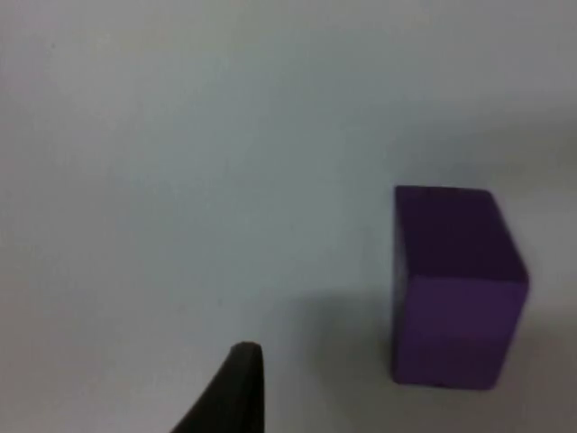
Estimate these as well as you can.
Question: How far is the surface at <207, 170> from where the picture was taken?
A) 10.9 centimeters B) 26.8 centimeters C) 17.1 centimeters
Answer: C

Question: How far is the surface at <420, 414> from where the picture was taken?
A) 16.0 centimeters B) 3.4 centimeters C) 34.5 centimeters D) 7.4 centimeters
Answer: A

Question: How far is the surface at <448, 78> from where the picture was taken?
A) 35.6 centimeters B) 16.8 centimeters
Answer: B

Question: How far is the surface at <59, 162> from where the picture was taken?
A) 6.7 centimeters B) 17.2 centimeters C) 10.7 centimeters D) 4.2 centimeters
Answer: B

